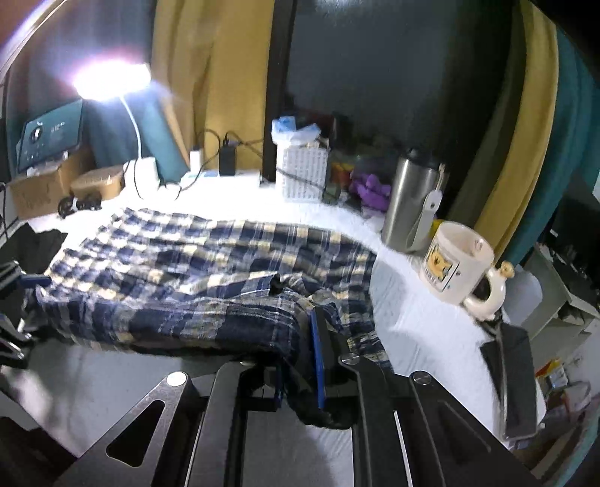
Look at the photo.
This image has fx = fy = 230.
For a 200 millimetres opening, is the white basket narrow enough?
Yep.
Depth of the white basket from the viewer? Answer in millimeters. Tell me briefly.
The camera is separated from the white basket by 415 millimetres.
